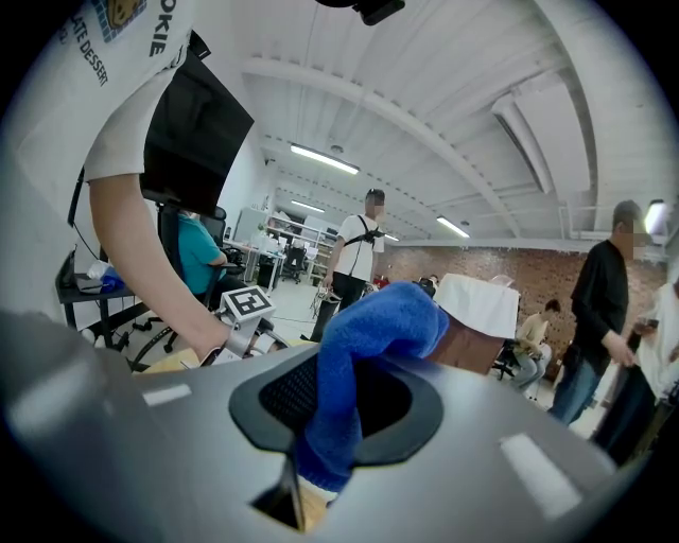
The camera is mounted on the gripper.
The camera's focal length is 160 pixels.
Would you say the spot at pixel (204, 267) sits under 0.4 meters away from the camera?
nope

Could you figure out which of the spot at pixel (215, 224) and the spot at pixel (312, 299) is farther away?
the spot at pixel (312, 299)

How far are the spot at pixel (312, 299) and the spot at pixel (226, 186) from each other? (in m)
~2.66 meters

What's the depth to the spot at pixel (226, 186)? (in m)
~2.04 meters

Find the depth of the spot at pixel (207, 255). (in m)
~0.87 meters

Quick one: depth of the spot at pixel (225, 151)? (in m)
~0.71 meters

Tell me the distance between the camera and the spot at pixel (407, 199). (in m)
~3.58 meters

